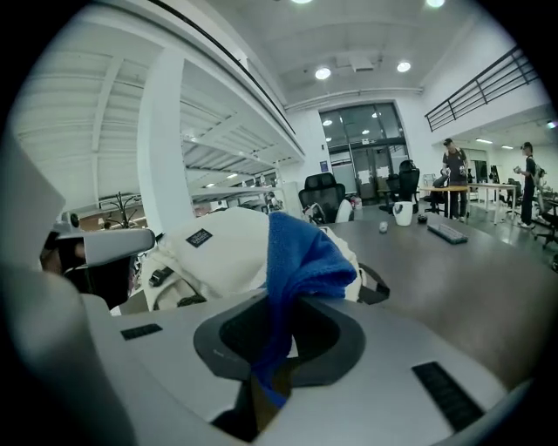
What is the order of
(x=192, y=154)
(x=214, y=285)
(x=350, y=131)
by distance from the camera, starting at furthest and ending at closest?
1. (x=350, y=131)
2. (x=192, y=154)
3. (x=214, y=285)

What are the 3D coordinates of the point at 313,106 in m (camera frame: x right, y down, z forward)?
(1.317, -4.970, 4.328)

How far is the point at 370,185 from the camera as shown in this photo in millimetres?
4716

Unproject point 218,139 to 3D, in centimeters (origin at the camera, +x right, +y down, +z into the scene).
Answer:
(-145.4, -195.0, 252.2)

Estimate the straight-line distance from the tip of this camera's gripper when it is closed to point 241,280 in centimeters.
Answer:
11.2

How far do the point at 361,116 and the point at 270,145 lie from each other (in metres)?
4.275

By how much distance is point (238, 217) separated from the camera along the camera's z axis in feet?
1.095

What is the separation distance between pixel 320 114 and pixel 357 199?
404.3 centimetres

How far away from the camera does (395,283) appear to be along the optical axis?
197 mm

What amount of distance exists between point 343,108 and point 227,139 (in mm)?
5134

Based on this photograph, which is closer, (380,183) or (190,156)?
(190,156)

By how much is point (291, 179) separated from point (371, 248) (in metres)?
5.630

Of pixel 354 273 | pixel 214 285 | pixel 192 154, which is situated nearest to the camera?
pixel 354 273

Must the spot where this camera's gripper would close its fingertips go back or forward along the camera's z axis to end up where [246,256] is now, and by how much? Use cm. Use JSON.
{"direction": "forward", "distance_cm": 12.2}

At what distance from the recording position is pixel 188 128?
1.743 metres

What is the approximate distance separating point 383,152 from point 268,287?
6557mm

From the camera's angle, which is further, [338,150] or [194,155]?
[338,150]

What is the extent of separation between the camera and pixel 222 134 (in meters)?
2.029

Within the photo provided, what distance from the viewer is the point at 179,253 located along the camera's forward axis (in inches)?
7.89

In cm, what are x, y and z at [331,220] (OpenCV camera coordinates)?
(53.8, -4.4, 136.9)

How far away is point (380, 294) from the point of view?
152 millimetres

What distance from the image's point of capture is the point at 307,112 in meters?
4.518

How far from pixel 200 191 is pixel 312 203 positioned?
41.43 inches

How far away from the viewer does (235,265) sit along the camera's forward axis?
208mm

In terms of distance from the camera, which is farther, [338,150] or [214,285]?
[338,150]

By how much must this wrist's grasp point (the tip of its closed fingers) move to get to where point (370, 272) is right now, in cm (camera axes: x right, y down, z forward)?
(15.2, 2.5, 7.9)

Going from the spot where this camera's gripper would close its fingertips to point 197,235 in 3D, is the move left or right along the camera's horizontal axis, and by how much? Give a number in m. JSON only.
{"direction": "left", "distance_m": 0.157}
